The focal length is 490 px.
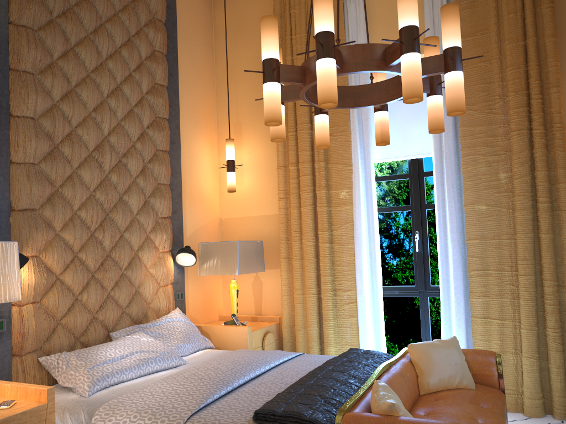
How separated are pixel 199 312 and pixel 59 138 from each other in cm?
215

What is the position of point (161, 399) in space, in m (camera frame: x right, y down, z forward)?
(-0.64, 0.94, 2.59)

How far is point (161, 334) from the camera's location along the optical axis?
3.78 meters

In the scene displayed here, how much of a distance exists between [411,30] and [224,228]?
3381mm

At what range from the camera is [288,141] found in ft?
15.4

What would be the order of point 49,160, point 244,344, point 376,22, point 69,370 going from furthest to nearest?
point 376,22, point 244,344, point 49,160, point 69,370

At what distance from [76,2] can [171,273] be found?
7.24 feet

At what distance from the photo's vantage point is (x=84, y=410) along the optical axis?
2.64m

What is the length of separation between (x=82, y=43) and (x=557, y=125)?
3544 mm

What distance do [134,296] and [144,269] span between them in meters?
0.23

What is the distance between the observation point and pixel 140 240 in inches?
155

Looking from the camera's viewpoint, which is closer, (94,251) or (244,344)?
(94,251)

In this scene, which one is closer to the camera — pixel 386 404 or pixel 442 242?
pixel 386 404

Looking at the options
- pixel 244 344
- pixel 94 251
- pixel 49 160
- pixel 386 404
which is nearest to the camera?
pixel 386 404

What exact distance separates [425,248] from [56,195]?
3.10 metres

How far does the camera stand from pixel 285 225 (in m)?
4.63

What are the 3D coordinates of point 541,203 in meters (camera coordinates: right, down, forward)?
(1.94, -0.14, 3.67)

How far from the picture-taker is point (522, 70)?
12.4 ft

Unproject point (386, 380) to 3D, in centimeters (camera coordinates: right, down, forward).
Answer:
(57, 87, 269)

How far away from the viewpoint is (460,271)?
156 inches

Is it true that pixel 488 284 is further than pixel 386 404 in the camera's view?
Yes

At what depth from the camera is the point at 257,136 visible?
16.4ft

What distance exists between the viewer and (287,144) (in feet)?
15.4
